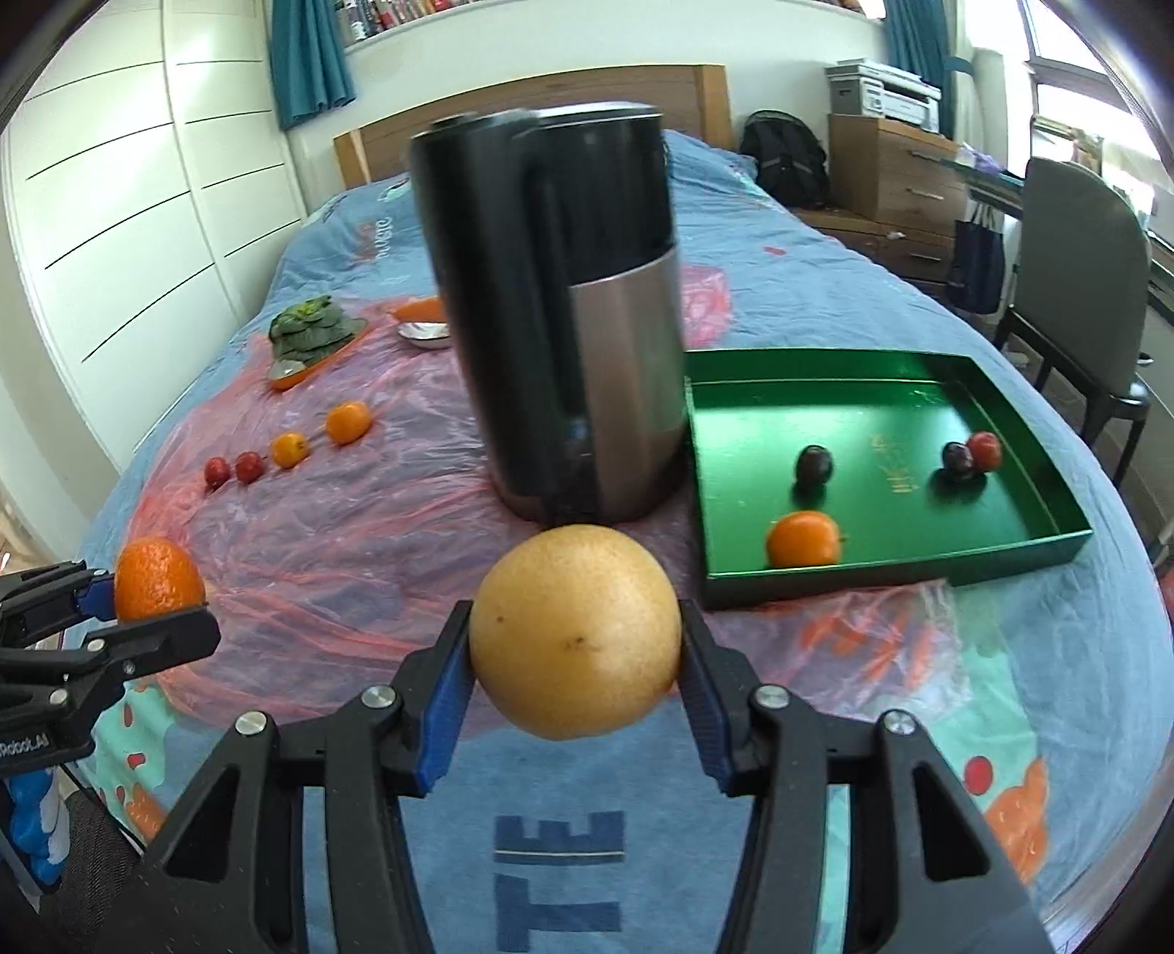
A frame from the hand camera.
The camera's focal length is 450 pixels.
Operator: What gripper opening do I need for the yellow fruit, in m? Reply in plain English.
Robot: I'd put it at 0.048 m.
